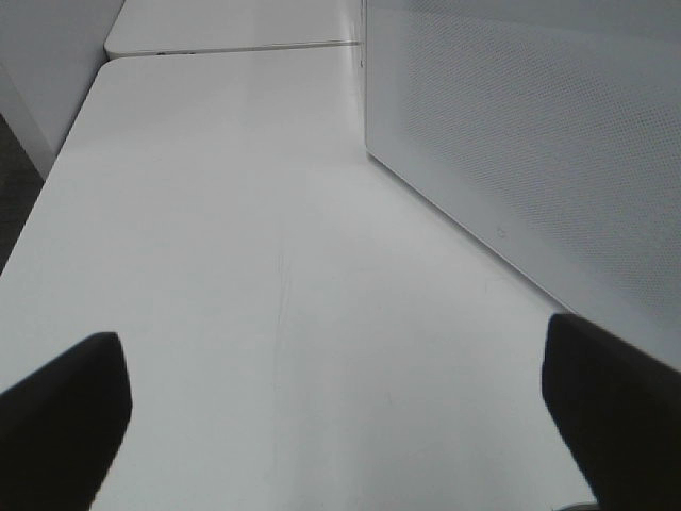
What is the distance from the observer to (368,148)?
21.26 inches

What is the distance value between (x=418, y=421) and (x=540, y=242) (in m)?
0.160

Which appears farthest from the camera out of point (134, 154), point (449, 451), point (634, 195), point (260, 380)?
point (134, 154)

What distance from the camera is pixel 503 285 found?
1.440 ft

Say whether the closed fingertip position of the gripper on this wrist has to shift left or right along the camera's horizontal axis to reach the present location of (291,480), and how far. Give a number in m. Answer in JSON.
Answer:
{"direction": "left", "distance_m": 0.031}

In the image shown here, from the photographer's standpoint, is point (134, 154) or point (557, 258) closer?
point (557, 258)

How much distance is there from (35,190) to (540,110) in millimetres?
550

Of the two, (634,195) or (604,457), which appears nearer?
(604,457)

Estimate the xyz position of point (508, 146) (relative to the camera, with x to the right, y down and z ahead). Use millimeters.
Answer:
(121, -61, 376)

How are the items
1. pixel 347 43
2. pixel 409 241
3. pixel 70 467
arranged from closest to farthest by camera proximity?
pixel 70 467 → pixel 409 241 → pixel 347 43

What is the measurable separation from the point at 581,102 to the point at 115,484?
38.2 cm

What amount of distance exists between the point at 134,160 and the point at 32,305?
18.7cm

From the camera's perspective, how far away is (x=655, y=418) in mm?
84

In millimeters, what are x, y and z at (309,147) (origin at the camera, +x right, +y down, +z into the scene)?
(-32, -92, 567)

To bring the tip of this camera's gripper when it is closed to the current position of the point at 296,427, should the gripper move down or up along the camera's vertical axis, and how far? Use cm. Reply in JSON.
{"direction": "down", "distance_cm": 10.5}

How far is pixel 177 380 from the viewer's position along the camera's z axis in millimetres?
399

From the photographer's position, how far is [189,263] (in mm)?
471

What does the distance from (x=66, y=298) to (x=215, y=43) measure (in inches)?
16.31

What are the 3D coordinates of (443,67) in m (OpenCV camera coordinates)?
(0.078, -0.122, 0.391)

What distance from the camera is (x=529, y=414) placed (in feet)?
1.211

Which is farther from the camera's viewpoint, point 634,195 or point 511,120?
point 511,120

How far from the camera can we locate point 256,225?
1.630 feet

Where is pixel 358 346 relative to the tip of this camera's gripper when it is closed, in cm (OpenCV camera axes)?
(1.5, 5.7, 28.8)

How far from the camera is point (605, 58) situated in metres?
0.286

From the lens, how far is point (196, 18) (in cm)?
76.2

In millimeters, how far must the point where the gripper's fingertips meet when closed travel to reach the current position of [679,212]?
258

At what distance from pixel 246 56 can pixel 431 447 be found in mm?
535
